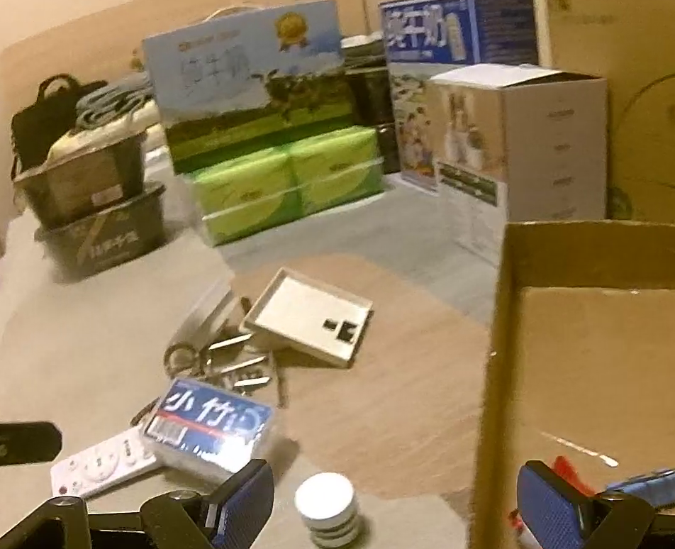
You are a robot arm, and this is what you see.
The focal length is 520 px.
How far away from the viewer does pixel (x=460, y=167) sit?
510 millimetres.

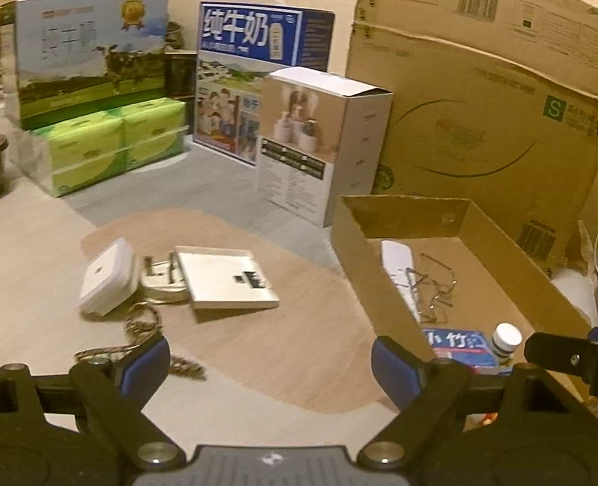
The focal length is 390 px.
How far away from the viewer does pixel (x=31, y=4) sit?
354 millimetres.

